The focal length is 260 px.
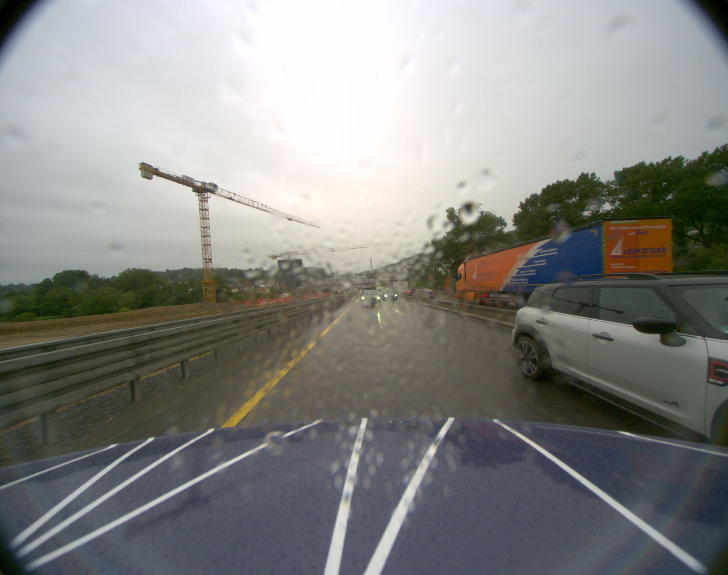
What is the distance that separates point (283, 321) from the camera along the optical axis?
986 centimetres

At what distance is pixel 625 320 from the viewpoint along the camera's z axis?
358 centimetres

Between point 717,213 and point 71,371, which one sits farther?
point 717,213

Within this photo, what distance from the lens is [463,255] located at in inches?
2945

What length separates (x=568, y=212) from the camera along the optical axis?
5135 cm

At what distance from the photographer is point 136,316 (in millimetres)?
30717

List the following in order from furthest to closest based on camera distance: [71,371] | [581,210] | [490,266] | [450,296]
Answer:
[581,210] → [450,296] → [490,266] → [71,371]

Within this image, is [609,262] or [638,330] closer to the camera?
[638,330]

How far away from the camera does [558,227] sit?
5311 centimetres

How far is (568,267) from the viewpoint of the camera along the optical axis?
1154 cm

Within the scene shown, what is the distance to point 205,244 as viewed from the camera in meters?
71.8

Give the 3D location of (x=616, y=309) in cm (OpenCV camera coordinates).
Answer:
(370, 29, 377)

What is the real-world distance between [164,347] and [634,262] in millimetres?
13748

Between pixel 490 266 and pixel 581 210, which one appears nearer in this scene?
pixel 490 266

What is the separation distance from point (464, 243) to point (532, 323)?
7131 centimetres

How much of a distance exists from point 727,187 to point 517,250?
5653 centimetres

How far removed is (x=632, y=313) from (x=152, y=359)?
23.3ft

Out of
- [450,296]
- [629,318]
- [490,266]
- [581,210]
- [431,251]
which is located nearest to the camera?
[629,318]

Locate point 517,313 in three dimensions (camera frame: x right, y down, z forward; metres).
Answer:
(2.68, 0.41, 4.50)

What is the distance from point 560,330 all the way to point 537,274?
12176 millimetres

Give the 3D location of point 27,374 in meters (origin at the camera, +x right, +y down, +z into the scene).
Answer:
(-3.45, 0.86, 2.61)

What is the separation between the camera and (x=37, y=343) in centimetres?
1117

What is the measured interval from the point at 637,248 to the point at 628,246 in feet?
1.28
